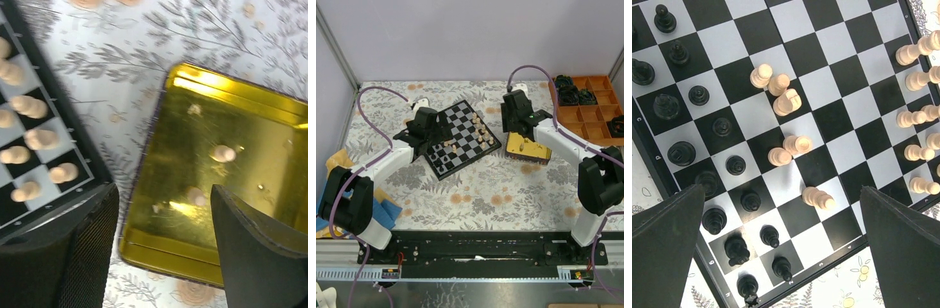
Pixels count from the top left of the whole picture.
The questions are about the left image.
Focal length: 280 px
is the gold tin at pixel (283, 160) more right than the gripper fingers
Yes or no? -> yes
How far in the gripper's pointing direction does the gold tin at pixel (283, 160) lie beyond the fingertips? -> 9.6 centimetres
